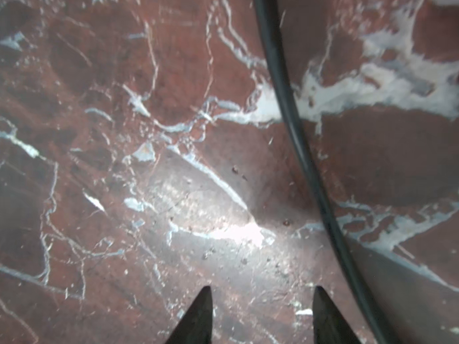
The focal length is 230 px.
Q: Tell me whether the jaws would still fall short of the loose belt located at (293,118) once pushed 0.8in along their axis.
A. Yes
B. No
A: A
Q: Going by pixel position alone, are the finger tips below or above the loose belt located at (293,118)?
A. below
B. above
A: A
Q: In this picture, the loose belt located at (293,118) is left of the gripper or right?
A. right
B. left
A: A
